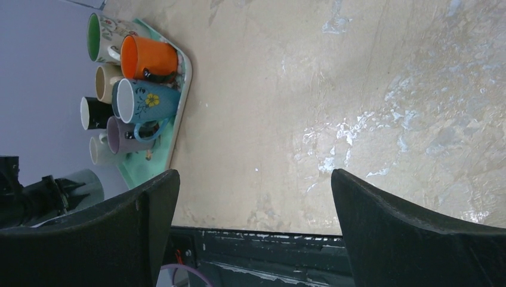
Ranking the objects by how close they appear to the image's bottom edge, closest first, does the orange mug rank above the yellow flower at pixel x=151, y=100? no
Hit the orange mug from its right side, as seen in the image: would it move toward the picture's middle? no
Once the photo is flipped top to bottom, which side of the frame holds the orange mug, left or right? left
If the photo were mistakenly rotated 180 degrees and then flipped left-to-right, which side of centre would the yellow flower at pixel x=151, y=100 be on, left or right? left
